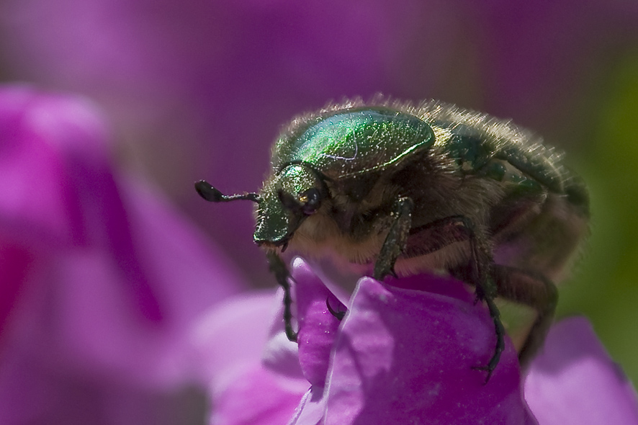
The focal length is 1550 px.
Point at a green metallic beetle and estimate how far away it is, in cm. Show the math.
Position in the image: (423, 202)
Endpoints: (198, 181), (584, 236)
Size in pixels = √((584 − 198)² + (236 − 181)²) = 390 px
True size ≈ 1.4 cm
Distance from the camera = focal length × true size / size in pixels = 1550 × 1.4 / 390 = 5.6 cm
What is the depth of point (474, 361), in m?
0.055
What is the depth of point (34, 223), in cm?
7.5
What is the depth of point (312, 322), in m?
0.055
